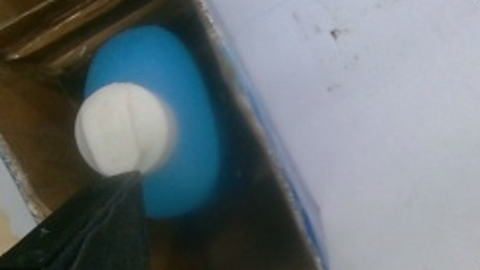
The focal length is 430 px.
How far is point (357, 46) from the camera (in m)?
0.330
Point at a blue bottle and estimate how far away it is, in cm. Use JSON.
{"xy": [187, 138], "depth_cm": 16.3}
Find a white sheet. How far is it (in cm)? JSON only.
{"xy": [408, 125], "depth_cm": 33.0}
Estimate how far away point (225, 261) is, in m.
0.325
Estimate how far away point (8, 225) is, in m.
0.366
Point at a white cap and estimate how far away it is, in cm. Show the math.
Pixel: (124, 129)
Edge pixels: (75, 129), (176, 129)
Size in pixels = 176 - 75 = 101 px
Physical size: about 3.3 cm
Depth = focal length * physical size / size in pixels = 430 * 3.3 / 101 = 14.0 cm
